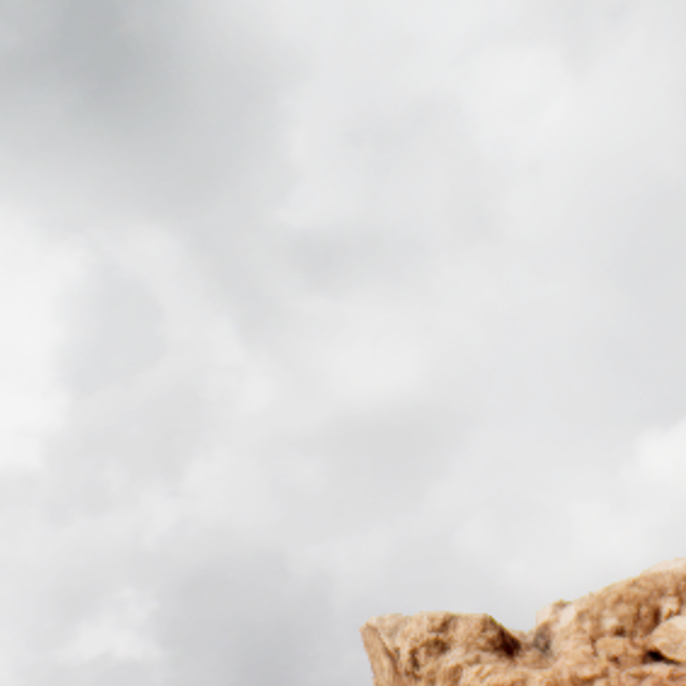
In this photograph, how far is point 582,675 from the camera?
52899 mm

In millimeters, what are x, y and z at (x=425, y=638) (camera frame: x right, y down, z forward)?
(6821, 24163, 64101)

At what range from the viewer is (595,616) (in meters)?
64.9

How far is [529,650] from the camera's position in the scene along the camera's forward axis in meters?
65.6

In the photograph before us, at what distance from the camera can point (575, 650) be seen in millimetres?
60492

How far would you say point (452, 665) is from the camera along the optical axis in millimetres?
61638

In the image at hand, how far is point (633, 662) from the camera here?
59.9 meters

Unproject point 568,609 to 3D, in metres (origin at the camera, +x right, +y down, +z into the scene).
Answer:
(19.21, 22.69, 66.33)

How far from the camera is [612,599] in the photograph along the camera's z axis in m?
65.3

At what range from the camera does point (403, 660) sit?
209 ft

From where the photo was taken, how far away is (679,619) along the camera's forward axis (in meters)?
62.2
